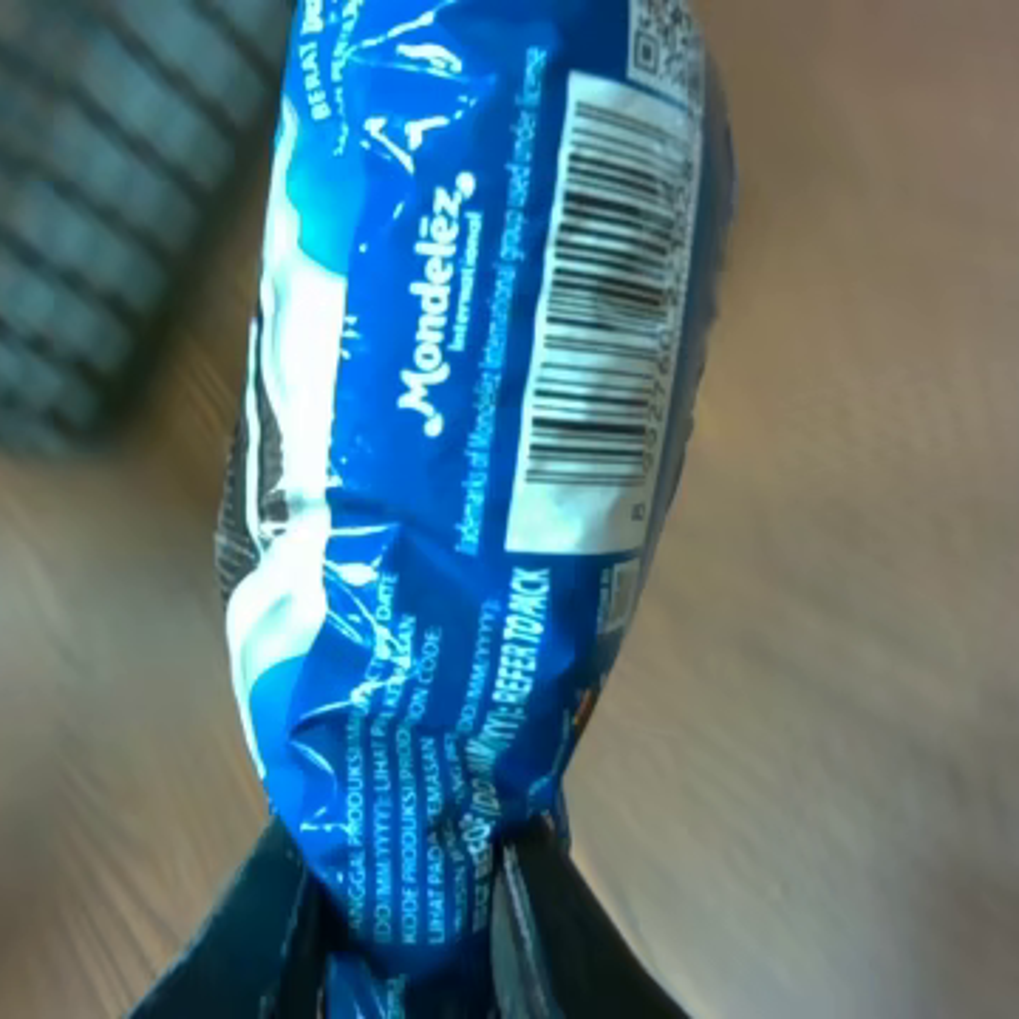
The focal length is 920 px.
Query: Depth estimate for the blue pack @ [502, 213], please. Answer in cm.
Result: About 6.8cm
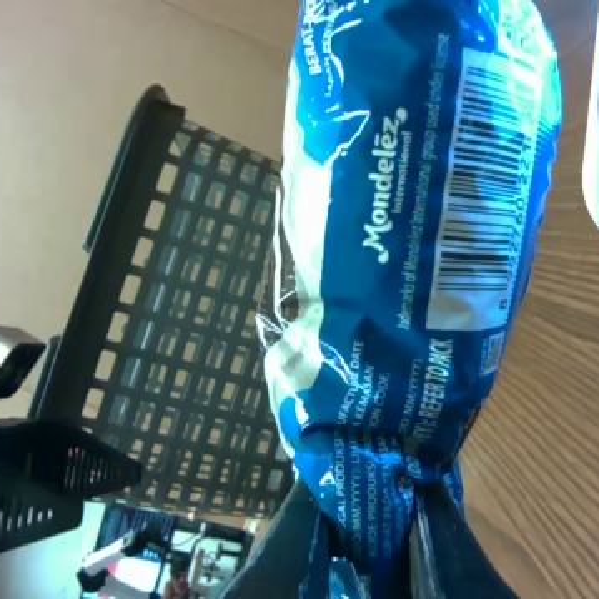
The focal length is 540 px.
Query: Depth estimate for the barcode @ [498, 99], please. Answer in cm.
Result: About 7.2cm
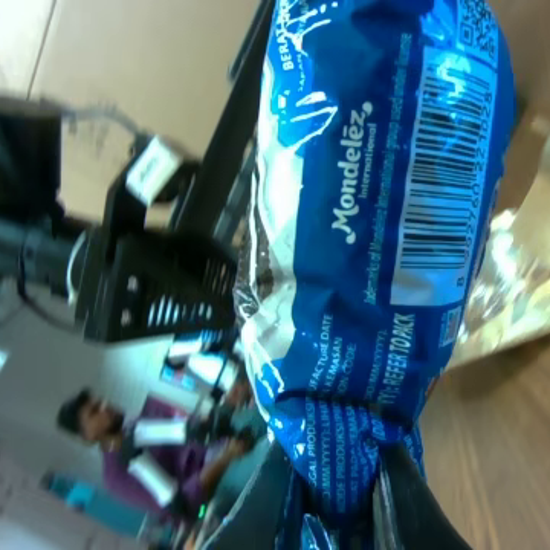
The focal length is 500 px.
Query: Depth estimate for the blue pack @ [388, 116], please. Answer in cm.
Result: About 7.0cm
